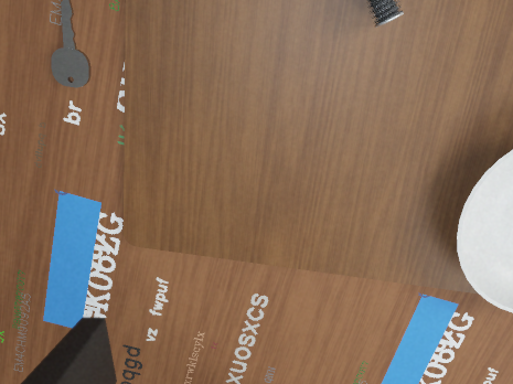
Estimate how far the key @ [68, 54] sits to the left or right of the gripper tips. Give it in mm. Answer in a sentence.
Seen from the wrist camera, the key @ [68, 54] is offset from the fingertips by 165 mm left.

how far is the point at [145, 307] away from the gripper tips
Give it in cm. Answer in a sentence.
The separation between the fingertips and the point at [145, 307] measures 31.2 cm.

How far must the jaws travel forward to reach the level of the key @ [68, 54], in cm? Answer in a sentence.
In the gripper's forward direction, the gap from the tips to the key @ [68, 54] measures 24.0 cm.

